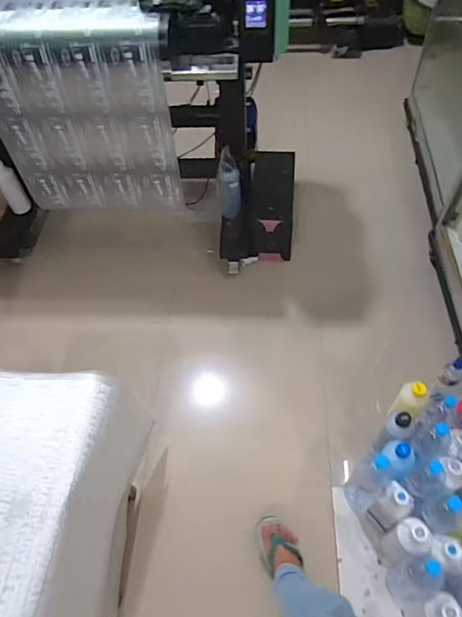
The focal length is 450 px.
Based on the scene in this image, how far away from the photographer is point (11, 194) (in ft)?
6.57

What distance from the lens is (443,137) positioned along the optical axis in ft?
6.73

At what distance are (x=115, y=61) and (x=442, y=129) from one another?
1.51 meters

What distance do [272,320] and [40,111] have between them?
3.521ft

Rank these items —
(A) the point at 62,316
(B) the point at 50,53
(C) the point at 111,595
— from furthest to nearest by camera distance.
(A) the point at 62,316 → (B) the point at 50,53 → (C) the point at 111,595

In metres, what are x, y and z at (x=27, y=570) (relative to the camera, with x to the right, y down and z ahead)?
(-0.392, 0.504, 0.875)

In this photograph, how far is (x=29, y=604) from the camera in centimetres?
85.1

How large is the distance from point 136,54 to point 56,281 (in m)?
1.19

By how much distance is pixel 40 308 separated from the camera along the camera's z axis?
75.34 inches

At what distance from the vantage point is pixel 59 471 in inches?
38.55

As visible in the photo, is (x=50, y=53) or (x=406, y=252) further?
(x=406, y=252)

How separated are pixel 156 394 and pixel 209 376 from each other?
0.698 ft

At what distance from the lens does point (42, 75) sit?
1.42m

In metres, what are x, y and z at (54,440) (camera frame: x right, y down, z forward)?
(-0.397, 0.297, 1.021)

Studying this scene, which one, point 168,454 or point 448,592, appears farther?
point 168,454

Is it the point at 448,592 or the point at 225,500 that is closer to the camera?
the point at 448,592

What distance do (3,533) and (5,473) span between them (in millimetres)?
126

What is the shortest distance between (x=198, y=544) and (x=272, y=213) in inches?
49.07

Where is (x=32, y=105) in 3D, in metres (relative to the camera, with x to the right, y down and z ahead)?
(-0.651, -0.665, 1.490)

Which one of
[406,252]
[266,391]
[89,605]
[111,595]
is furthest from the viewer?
[406,252]

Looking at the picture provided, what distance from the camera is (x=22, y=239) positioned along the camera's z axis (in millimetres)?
2073

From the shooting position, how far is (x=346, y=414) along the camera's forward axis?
1.56 m

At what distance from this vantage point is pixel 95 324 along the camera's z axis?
5.831ft
